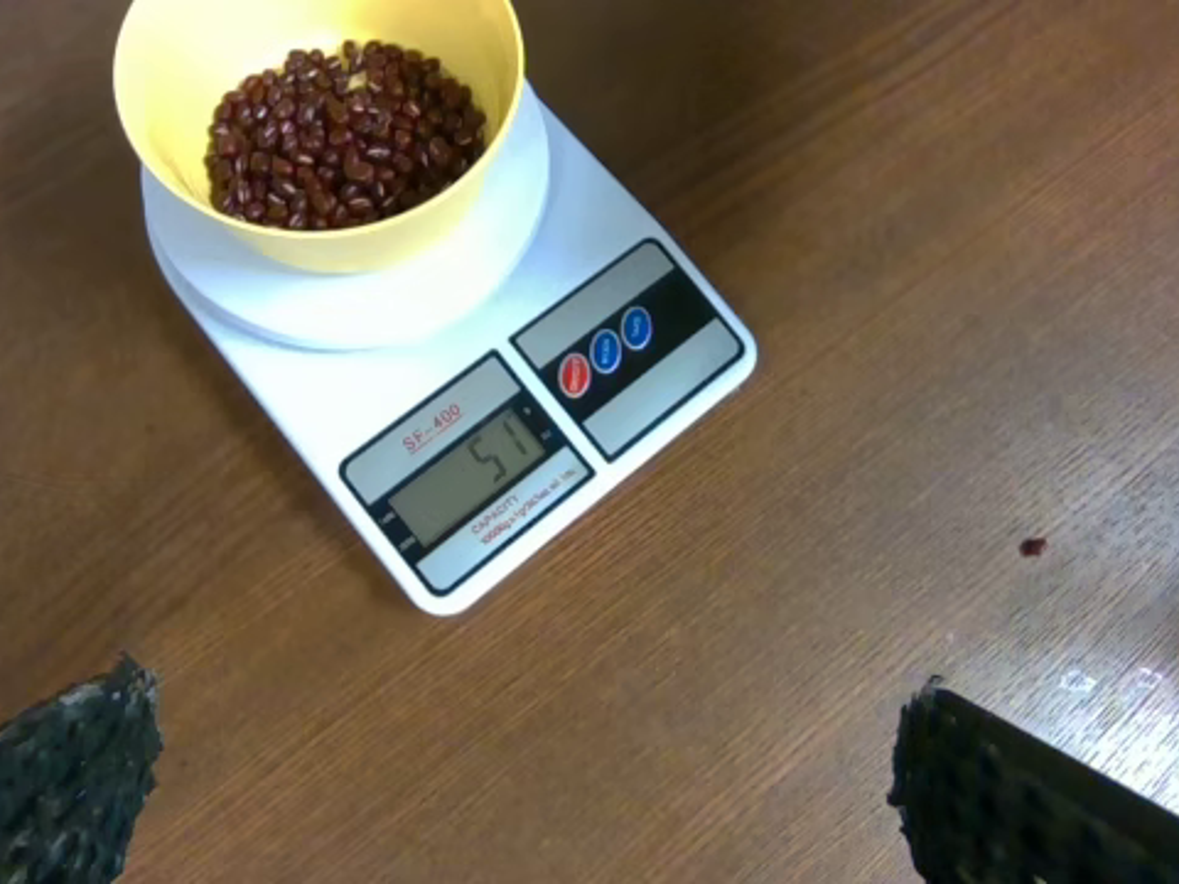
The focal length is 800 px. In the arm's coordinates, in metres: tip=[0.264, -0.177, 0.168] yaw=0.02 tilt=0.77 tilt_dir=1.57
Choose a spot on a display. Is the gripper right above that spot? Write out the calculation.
Display: pixel (497, 453)
Spot straight below the gripper: (522, 713)
Error right in the image ≈ -0.010 m
Error up in the image ≈ 0.084 m
Image right, in the arm's axes = (cos(yaw), sin(yaw)) = (cos(0.02), sin(0.02)) = (1.000, 0.020)
Image up, in the arm's axes = (-sin(yaw), cos(yaw)) = (-0.020, 1.000)
Move = error right × image right + error up × image up = -0.010 × (1.000, 0.020) + 0.084 × (-0.020, 1.000) = (-0.012, 0.084) m
New position = tip + move = (0.264, -0.177) + (-0.012, 0.084) = (0.252, -0.093) m
Distance to move = √((-0.012)² + 0.084²) = 0.085 m
Lined up (within 0.02 m)? 0.085 ≥ 0.02, so no
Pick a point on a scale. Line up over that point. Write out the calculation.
Scale: pixel (475, 379)
Spot straight below the gripper: (522, 713)
Error right in the image ≈ -0.018 m
Error up in the image ≈ 0.109 m
Image right, in the arm's axes = (cos(yaw), sin(yaw)) = (cos(0.02), sin(0.02)) = (1.000, 0.020)
Image up, in the arm's axes = (-sin(yaw), cos(yaw)) = (-0.020, 1.000)
Move = error right × image right + error up × image up = -0.018 × (1.000, 0.020) + 0.109 × (-0.020, 1.000) = (-0.020, 0.109) m
New position = tip + move = (0.264, -0.177) + (-0.020, 0.109) = (0.244, -0.068) m
Distance to move = √((-0.020)² + 0.109²) = 0.111 m
Lined up before moving (within 0.02 m)? 0.111 ≥ 0.02, so no
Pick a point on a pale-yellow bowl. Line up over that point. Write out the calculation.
Pale-yellow bowl: pixel (197, 45)
Spot straight below the gripper: (522, 713)
Error right in the image ≈ -0.109 m
Error up in the image ≈ 0.204 m
Image right, in the arm's axes = (cos(yaw), sin(yaw)) = (cos(0.02), sin(0.02)) = (1.000, 0.020)
Image up, in the arm's axes = (-sin(yaw), cos(yaw)) = (-0.020, 1.000)
Move = error right × image right + error up × image up = -0.109 × (1.000, 0.020) + 0.204 × (-0.020, 1.000) = (-0.113, 0.202) m
New position = tip + move = (0.264, -0.177) + (-0.113, 0.202) = (0.151, 0.025) m
Distance to move = √((-0.113)² + 0.202²) = 0.231 m
Lined up before moving (within 0.02 m)? 0.231 ≥ 0.02, so no
